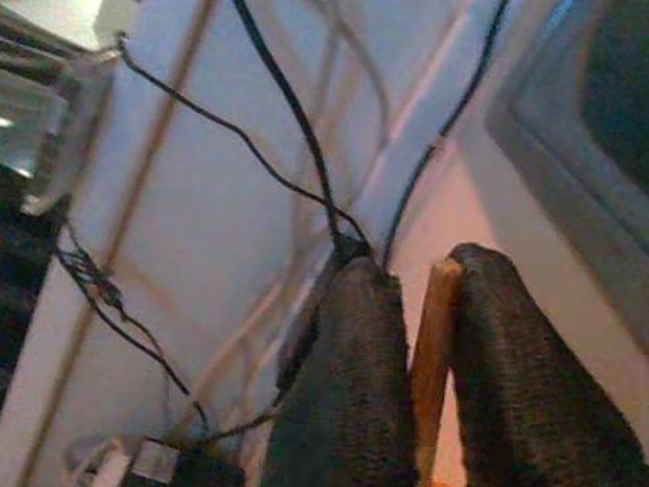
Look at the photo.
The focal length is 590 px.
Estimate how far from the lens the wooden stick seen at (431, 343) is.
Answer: About 9.3 centimeters from the camera.
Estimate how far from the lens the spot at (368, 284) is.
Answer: About 8.8 centimeters from the camera.
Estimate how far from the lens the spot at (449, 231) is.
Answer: About 35.2 centimeters from the camera.
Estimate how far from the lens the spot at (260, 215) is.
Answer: About 46.7 centimeters from the camera.
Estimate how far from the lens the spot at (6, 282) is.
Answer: About 58.3 centimeters from the camera.
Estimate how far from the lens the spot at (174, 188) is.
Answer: About 46.0 centimeters from the camera.
